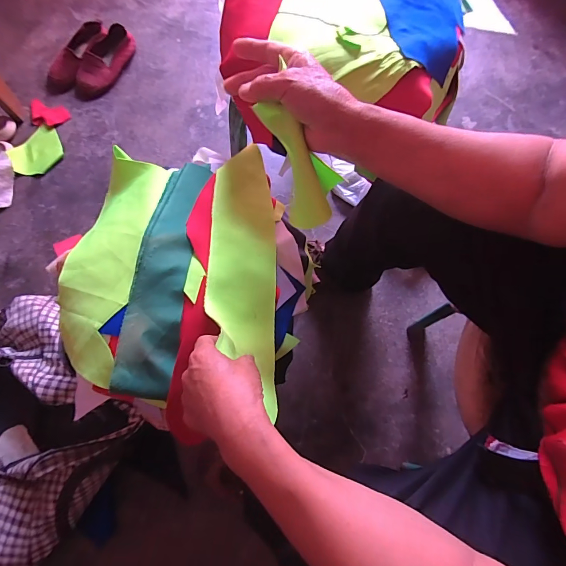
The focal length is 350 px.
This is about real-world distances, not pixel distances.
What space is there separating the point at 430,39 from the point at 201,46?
0.827 meters

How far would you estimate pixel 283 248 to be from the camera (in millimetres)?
481

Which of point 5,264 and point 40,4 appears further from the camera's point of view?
point 40,4

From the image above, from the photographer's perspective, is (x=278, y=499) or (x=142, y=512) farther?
(x=142, y=512)

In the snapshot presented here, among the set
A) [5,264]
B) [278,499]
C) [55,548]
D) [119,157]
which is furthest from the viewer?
[5,264]

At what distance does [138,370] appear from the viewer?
41.9cm

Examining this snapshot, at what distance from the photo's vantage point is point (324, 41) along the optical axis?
0.405 m

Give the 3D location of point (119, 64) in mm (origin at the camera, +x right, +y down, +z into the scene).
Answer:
(-442, -592, 959)

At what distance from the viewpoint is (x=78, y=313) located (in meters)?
0.449

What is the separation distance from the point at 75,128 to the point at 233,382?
0.933 meters

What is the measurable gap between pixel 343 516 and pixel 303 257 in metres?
0.324

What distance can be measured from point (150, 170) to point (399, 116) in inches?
14.07

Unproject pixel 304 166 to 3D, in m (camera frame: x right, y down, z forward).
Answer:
(0.021, -0.119, 0.360)

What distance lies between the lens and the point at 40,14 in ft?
3.431

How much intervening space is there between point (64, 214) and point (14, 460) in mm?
530

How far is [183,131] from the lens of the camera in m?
0.918

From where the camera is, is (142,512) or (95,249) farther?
(142,512)

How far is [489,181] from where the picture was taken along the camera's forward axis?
32.0 centimetres

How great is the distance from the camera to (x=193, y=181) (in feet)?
1.667

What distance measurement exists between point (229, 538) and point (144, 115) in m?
0.987

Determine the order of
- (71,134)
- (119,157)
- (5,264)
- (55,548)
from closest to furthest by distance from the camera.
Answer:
(119,157) → (55,548) → (5,264) → (71,134)

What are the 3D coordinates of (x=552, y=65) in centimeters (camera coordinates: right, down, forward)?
(77.7, -62.6, 101.9)

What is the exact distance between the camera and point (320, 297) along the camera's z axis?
2.520 ft
